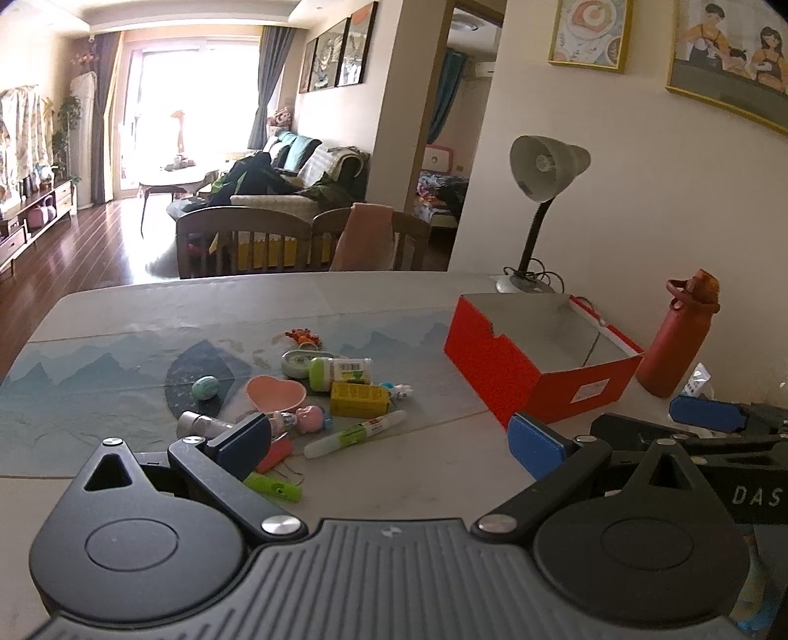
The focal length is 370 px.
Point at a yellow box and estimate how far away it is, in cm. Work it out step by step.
Pixel: (351, 400)
Edges: (330, 398), (388, 403)
Span in pixels = sqrt((388 - 330)**2 + (403 - 398)**2) = 58 px
True span ~ 6.9 cm
Depth = focal length * true span / span in pixels = 370 * 6.9 / 58 = 44.0 cm
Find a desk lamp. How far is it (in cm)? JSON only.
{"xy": [545, 165], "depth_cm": 62.9}
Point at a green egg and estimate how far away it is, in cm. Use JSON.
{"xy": [206, 387], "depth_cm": 41.1}
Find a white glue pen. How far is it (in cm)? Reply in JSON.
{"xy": [357, 434], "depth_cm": 40.5}
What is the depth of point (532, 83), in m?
0.958
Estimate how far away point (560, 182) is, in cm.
58.9
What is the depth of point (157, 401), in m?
0.392
